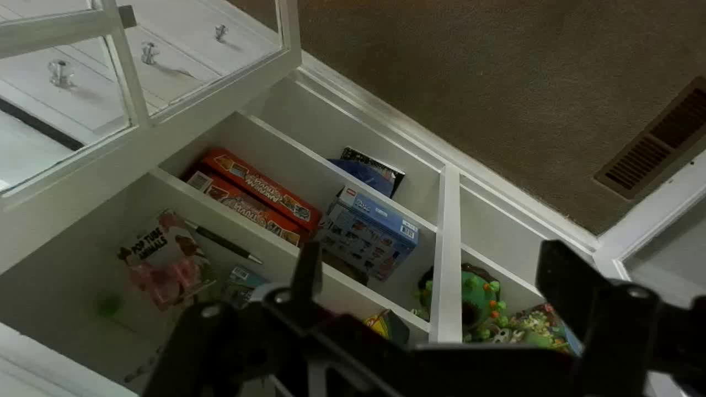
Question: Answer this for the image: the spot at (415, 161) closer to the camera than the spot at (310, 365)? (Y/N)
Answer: N

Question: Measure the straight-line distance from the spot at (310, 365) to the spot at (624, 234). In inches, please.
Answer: 51.2

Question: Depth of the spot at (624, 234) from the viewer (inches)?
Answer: 45.0

